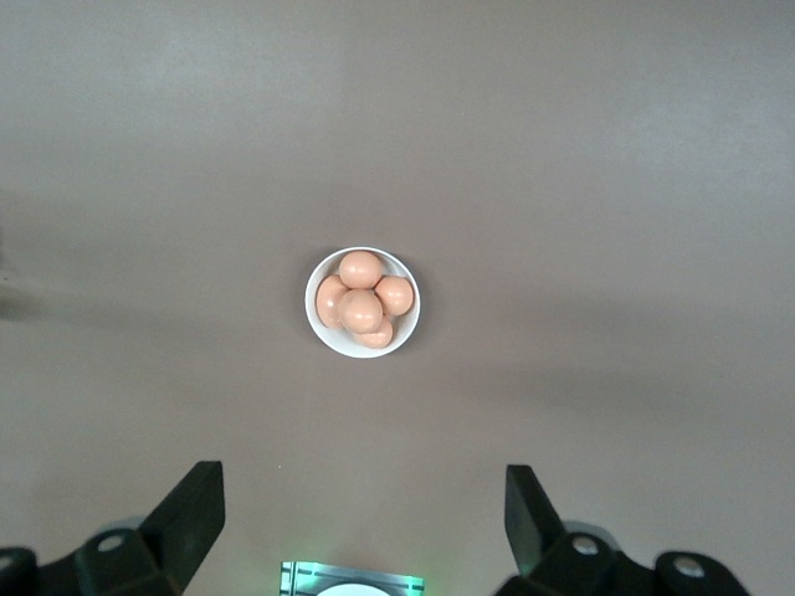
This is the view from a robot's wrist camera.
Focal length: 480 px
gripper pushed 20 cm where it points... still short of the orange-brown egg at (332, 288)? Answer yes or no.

Yes.

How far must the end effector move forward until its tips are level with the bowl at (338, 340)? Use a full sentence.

In the gripper's forward direction, the gap from the tips to the bowl at (338, 340) measures 35.3 cm.

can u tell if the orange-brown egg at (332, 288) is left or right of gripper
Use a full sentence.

With the gripper as reference, the orange-brown egg at (332, 288) sits to the left.

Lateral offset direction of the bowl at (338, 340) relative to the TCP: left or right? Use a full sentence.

With respect to the fingers, the bowl at (338, 340) is located on the left.

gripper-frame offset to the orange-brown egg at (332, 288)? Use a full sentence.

Using the gripper's own axes, the move from the fingertips to the orange-brown egg at (332, 288) is 5.7 cm left, 3.2 cm up and 34.2 cm forward.

